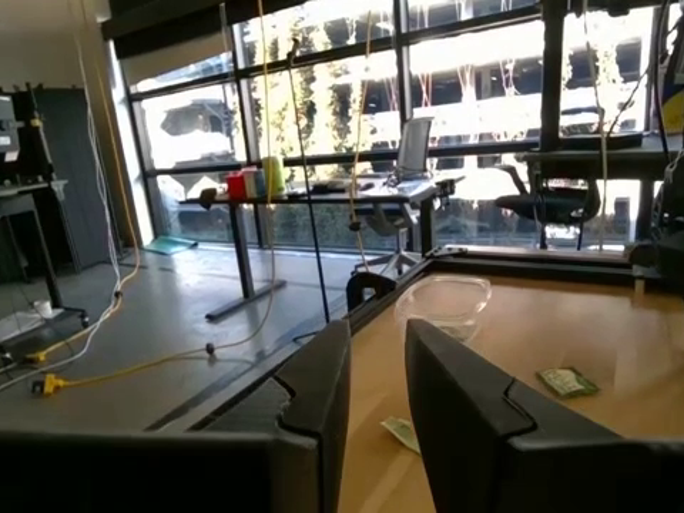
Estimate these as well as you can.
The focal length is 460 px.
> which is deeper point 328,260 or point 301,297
point 328,260
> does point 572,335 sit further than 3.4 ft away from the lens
no
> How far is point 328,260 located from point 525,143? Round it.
5 ft
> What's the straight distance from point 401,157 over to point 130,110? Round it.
9 ft
